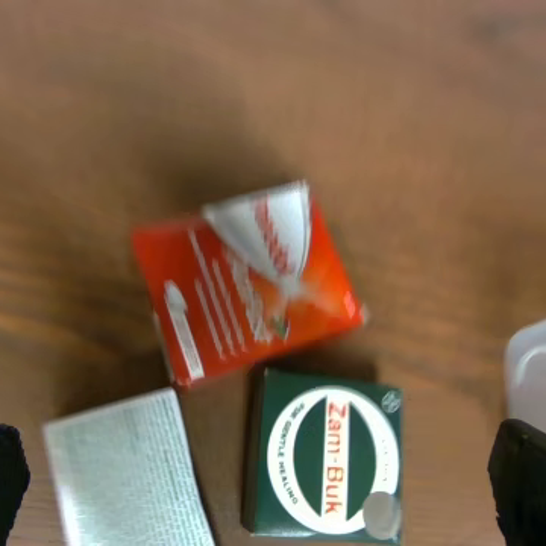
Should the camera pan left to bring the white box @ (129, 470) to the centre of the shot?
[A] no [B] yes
B
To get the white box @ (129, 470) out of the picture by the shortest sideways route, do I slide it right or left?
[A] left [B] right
A
